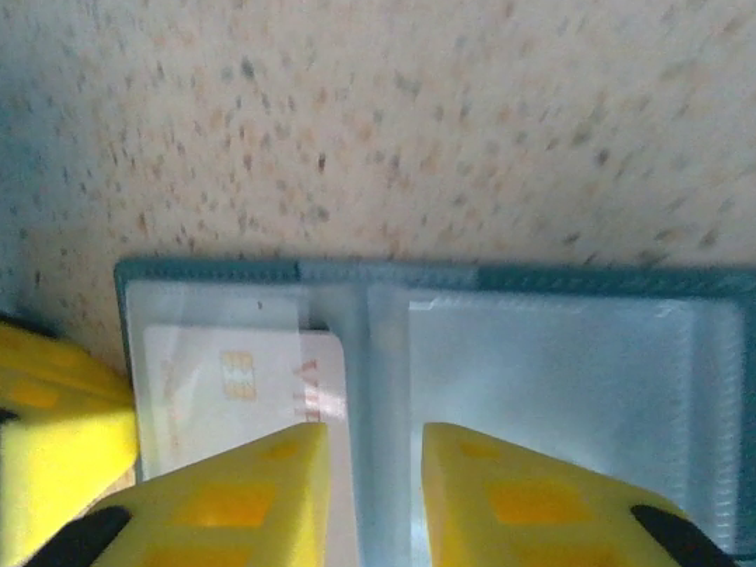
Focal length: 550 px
Input: Distance from the jaw tips to the pale VIP card along the approach axis? A rough figure will do.
Output: about 3 centimetres
Input: L/R offset to the pale VIP card from the tips? A rough figure will do.
Output: left: 3 centimetres
